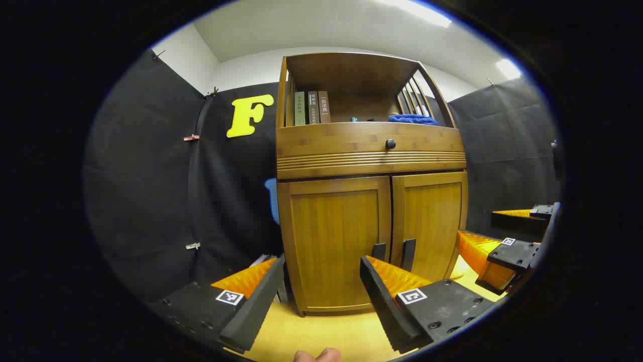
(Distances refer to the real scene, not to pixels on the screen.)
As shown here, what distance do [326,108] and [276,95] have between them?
1.574 ft

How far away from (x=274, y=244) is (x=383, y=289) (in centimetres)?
85.2

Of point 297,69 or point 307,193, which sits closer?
point 307,193

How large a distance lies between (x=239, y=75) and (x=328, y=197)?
130.1 centimetres

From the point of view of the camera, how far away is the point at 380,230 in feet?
1.225

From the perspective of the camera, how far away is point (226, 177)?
0.807 m

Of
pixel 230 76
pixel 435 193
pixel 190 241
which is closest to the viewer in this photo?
pixel 435 193

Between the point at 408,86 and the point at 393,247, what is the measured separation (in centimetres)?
83.4

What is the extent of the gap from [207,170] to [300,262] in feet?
2.656

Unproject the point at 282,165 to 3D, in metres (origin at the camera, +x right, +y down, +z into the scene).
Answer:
(-0.092, -0.049, 0.382)

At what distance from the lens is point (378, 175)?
376mm

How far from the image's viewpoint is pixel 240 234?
0.804 meters

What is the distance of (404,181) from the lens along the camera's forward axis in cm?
36.6

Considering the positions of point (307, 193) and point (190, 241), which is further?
point (190, 241)

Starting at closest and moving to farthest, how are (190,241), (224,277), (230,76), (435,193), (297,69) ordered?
1. (435,193)
2. (297,69)
3. (190,241)
4. (224,277)
5. (230,76)

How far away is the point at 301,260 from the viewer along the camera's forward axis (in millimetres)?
387

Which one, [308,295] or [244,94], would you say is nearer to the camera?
[308,295]

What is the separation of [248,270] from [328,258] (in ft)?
1.054

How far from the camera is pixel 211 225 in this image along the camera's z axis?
0.777 metres

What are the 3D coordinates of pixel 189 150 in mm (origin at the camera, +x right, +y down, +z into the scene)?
(-808, -232, 738)

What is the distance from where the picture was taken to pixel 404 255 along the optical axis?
345mm

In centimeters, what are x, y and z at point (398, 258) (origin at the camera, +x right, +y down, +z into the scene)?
(21.9, 23.6, 36.1)

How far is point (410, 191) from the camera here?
0.366m
